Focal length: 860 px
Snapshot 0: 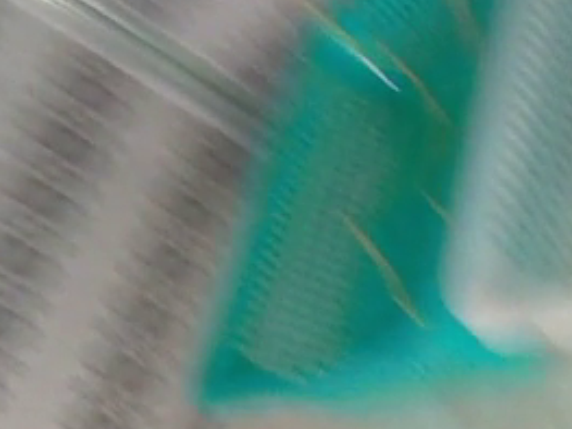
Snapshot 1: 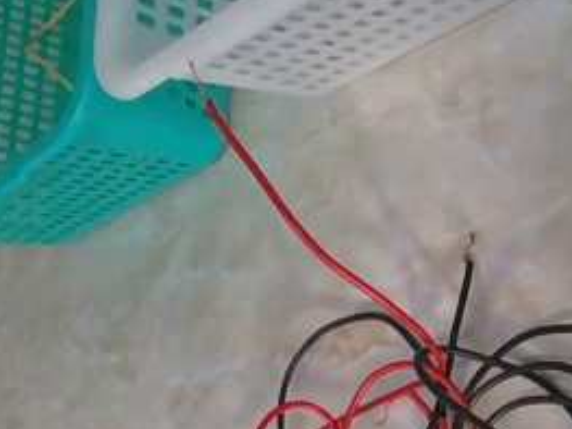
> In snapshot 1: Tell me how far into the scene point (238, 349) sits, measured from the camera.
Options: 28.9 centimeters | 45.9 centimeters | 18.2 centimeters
45.9 centimeters
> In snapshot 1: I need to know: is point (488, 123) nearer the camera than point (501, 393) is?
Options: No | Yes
No
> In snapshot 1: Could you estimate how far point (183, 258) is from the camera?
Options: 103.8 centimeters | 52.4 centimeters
52.4 centimeters
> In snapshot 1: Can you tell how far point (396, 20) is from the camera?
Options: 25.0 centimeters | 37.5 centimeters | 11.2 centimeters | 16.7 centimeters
37.5 centimeters
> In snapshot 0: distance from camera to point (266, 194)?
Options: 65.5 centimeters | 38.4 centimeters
65.5 centimeters
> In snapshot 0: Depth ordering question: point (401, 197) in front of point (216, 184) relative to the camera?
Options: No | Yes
Yes
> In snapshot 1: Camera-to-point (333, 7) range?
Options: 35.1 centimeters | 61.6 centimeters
35.1 centimeters
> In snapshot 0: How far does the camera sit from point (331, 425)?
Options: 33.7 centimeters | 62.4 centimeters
62.4 centimeters
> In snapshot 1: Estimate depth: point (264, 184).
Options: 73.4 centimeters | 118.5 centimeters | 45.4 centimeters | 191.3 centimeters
45.4 centimeters
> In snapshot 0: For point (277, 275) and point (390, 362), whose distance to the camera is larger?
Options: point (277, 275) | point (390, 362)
point (277, 275)
